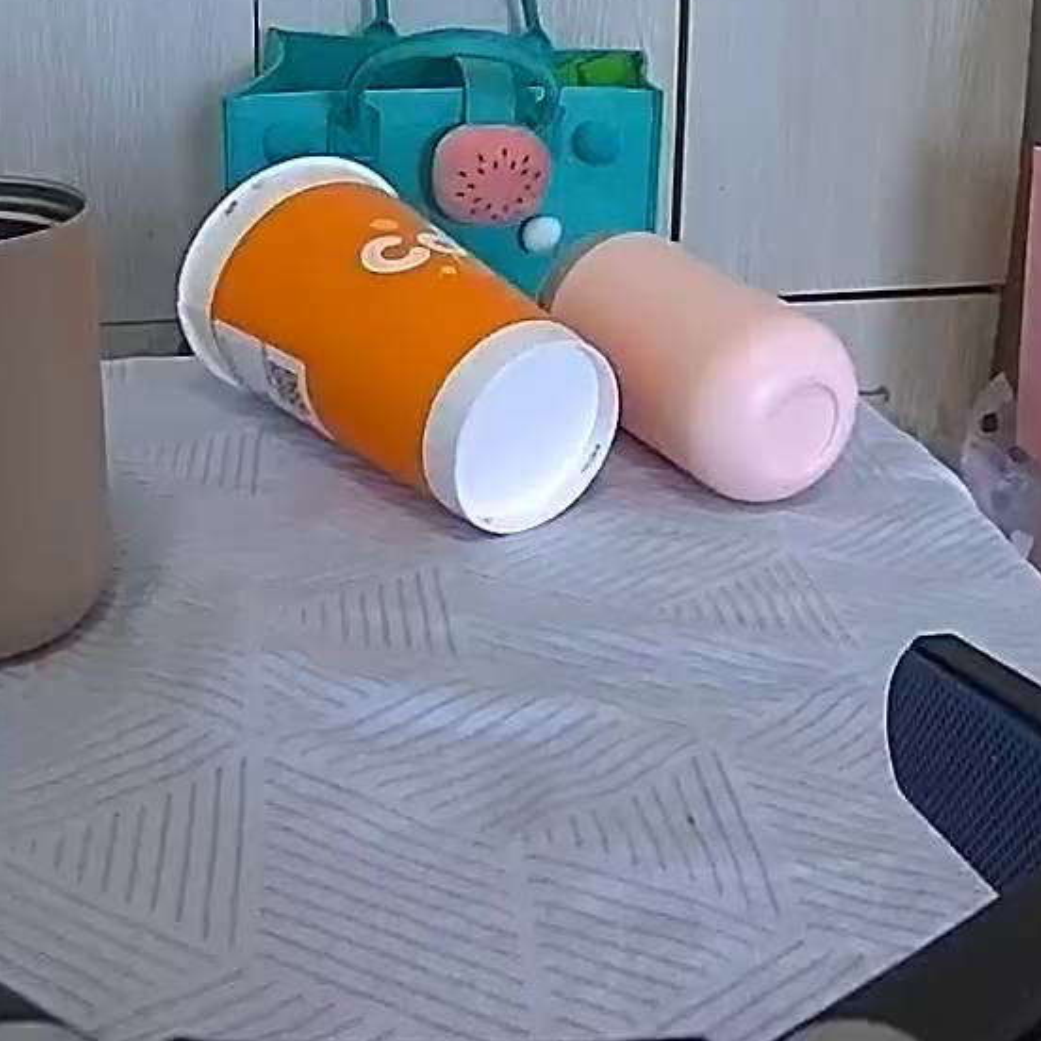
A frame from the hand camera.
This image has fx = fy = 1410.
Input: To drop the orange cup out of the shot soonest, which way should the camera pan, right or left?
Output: right
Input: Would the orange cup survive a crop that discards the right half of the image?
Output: yes
